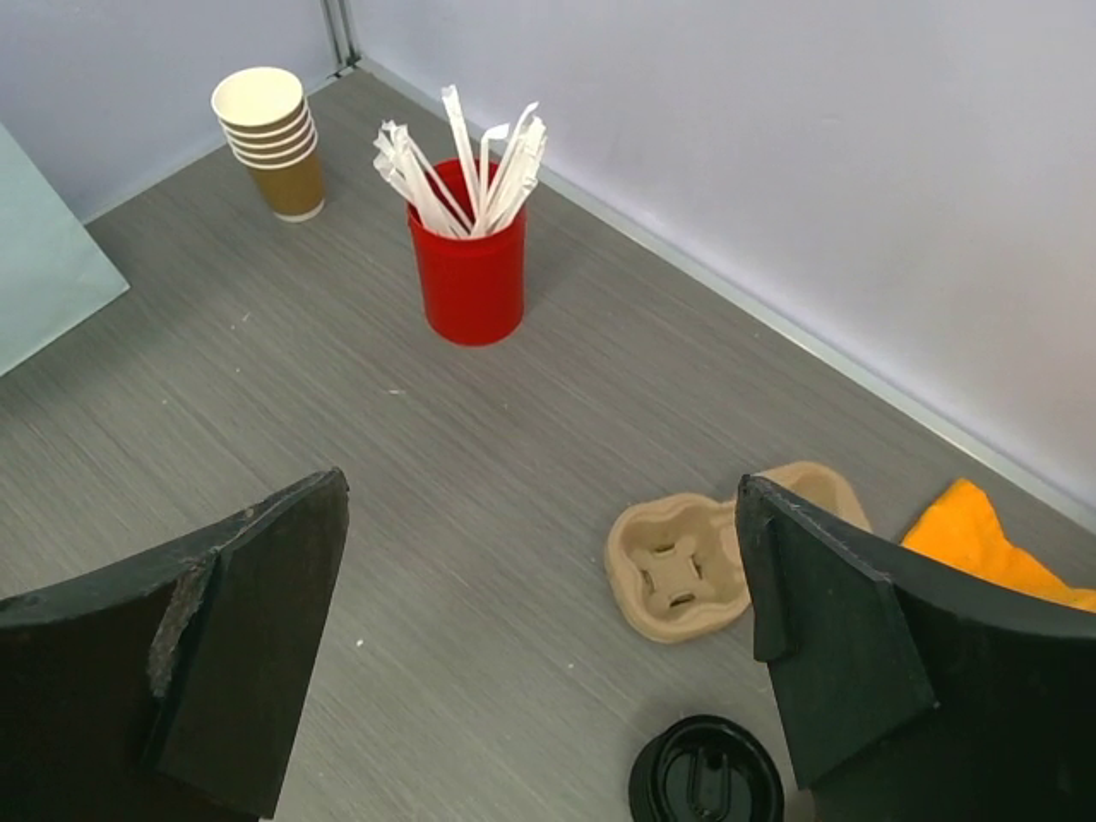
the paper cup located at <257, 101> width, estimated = 93 mm.
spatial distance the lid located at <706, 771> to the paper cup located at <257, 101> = 722 mm.
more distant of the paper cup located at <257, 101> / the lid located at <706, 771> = The paper cup.
